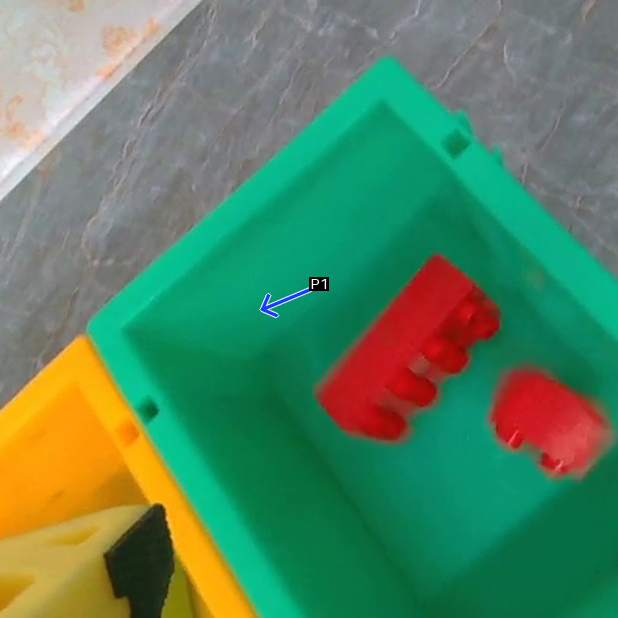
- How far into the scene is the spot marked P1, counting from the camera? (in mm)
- That's 217 mm.
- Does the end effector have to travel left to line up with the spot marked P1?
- Yes.
